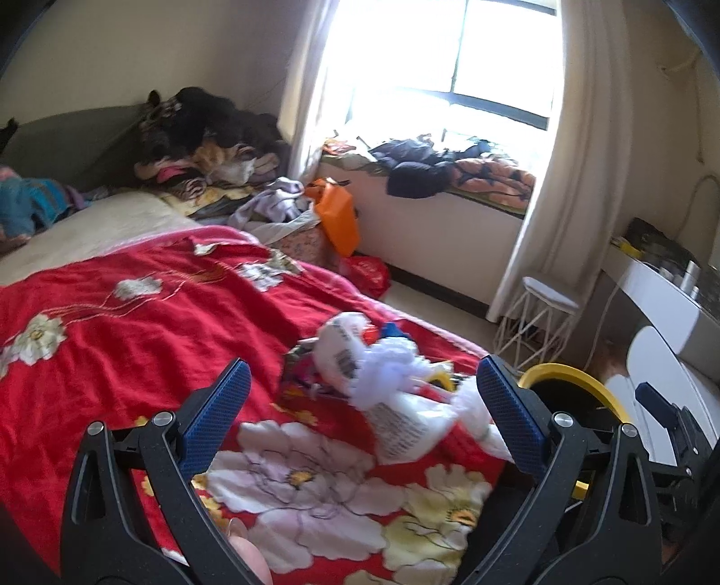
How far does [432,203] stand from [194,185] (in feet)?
4.541

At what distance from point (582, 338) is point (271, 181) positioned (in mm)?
2162

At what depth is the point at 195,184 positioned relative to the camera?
4.309 feet

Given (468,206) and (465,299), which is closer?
(468,206)

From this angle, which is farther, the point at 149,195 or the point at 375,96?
the point at 375,96

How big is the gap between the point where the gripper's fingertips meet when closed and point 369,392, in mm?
73

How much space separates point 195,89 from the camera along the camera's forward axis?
1205mm

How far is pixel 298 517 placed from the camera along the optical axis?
0.160 metres

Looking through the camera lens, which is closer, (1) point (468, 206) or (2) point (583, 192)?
(2) point (583, 192)

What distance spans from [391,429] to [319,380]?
8.9 cm

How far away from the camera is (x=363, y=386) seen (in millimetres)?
189

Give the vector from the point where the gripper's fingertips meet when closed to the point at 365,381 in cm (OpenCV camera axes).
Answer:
(0.4, 3.2, 5.9)

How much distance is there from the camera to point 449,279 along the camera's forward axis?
1618 millimetres

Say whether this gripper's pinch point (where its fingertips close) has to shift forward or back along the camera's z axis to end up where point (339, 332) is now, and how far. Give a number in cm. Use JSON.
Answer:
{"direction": "forward", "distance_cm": 12.0}

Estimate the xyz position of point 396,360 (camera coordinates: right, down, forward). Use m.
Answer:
(0.026, 0.053, 0.196)

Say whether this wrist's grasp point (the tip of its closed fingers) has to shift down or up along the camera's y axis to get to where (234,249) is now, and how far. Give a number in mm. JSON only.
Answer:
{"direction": "up", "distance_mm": 120}

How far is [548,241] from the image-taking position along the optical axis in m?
1.149

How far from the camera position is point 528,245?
112.2 centimetres

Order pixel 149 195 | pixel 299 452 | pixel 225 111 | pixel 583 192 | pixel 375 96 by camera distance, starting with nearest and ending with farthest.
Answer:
pixel 299 452, pixel 583 192, pixel 149 195, pixel 225 111, pixel 375 96

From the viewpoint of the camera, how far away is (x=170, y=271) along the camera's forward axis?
0.458 metres

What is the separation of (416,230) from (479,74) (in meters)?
1.526

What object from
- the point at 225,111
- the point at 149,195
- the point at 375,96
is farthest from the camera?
the point at 375,96

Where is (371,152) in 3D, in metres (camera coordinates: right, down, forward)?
(0.076, -0.903, 1.718)

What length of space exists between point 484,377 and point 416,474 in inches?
7.54

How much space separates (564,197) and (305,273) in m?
1.276

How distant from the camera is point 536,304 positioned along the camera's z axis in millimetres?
1130

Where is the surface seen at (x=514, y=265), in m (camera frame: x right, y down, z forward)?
(0.727, -0.099, 1.162)
